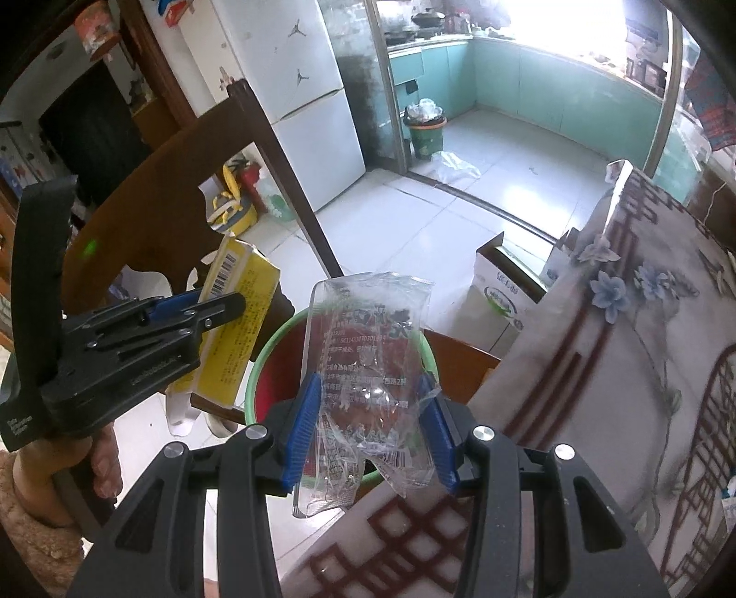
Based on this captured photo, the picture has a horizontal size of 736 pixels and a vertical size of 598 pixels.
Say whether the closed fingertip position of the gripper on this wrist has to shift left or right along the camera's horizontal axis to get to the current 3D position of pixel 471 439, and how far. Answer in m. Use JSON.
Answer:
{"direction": "right", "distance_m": 0.030}

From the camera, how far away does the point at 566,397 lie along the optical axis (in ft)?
0.629

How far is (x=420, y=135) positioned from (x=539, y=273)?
1.093 metres

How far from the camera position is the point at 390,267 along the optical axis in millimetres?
1251

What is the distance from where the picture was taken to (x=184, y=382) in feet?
0.503

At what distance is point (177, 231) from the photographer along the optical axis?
0.993 ft

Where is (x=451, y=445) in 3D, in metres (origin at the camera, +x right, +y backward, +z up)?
(0.025, -0.076, -0.041)

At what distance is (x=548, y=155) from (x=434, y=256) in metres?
1.344

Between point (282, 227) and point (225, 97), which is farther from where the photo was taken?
point (282, 227)

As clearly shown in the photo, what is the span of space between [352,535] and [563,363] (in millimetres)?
235

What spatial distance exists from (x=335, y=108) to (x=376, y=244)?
30.59 inches

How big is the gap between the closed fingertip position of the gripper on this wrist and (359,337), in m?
0.024

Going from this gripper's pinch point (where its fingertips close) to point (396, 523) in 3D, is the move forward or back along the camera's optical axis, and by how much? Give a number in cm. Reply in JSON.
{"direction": "forward", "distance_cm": 4.6}

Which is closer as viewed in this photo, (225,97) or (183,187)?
(183,187)

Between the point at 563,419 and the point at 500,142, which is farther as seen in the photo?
the point at 500,142

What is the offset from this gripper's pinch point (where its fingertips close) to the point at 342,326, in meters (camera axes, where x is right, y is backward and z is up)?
(-0.014, -0.008, 0.029)

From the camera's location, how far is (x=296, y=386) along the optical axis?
0.434 metres

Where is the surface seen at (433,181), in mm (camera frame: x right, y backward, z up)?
(377, -1500, 746)

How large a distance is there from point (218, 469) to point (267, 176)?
160.8 centimetres

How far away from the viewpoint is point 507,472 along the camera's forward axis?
0.195 feet

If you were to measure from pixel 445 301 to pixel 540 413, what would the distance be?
93.7 cm

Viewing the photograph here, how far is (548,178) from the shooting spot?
1378 mm

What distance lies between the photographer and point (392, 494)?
0.197 m

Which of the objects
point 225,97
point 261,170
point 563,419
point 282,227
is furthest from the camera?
point 282,227

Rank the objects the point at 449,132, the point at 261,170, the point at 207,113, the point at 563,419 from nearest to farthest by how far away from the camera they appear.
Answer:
the point at 563,419
the point at 207,113
the point at 261,170
the point at 449,132

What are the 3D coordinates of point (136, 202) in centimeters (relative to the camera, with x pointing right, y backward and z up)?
(-28.8, -24.3, 13.4)

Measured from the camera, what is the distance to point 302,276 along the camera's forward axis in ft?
4.369
